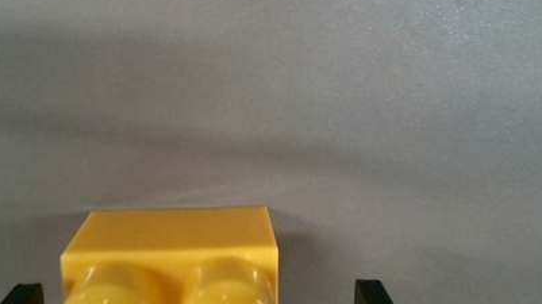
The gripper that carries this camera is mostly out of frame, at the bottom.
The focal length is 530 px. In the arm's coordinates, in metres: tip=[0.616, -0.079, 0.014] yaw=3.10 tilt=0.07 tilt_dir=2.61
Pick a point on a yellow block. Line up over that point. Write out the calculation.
Yellow block: at (170, 295)
Where the gripper would land: (202, 291)
Gap right in the picture ≈ -0.009 m
Gap up in the picture ≈ 0.008 m
Picture right, in the arm's axes = (cos(yaw), sin(yaw)) = (cos(3.10), sin(3.10)) = (-0.999, 0.042)
Picture up, in the arm's axes = (-sin(yaw), cos(yaw)) = (-0.042, -0.999)
Move = gap right × picture right + gap up × picture up = -0.009 × (-0.999, 0.042) + 0.008 × (-0.042, -0.999) = (0.009, -0.008) m
Goal = tip + move = (0.616, -0.079) + (0.009, -0.008) = (0.625, -0.087) m
Distance to move = √(0.009² + (-0.008)²) = 0.012 m
Lined up already (within 0.02 m)? 0.012 < 0.02, so yes
